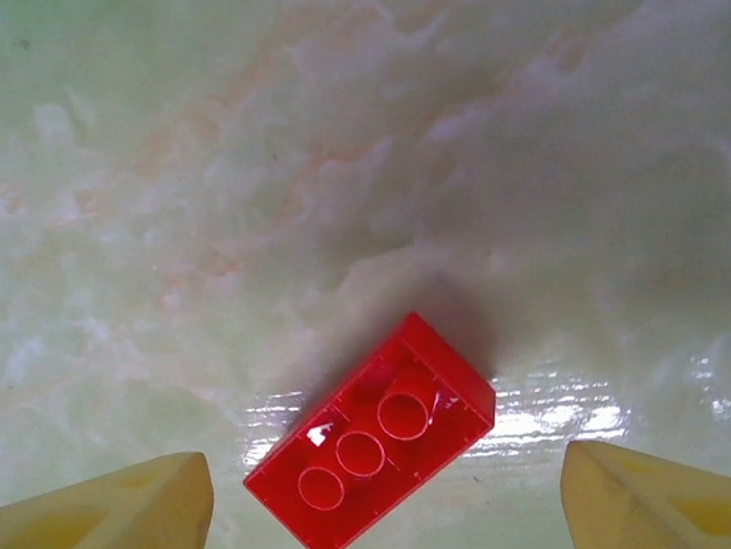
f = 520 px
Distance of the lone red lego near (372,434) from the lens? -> Roughly 12.8 cm.
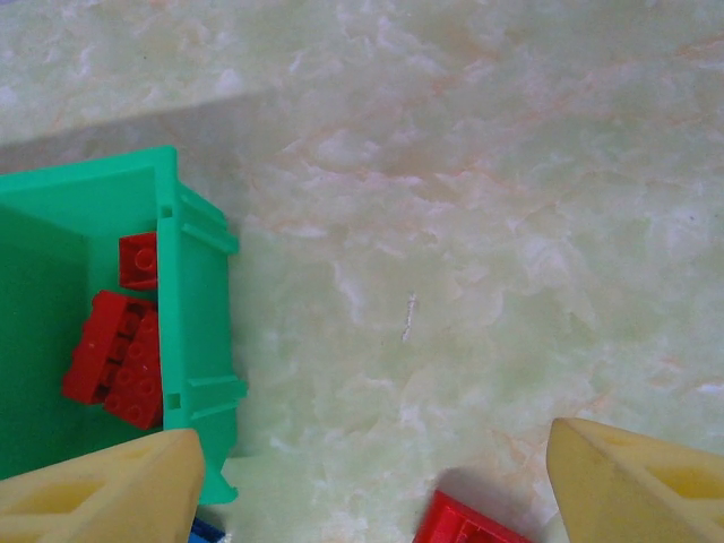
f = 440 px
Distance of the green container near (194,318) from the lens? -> Roughly 22.1 cm.
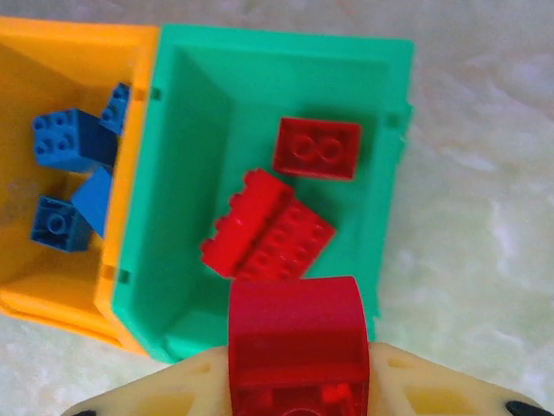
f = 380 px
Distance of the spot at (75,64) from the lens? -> Roughly 23.9 cm.
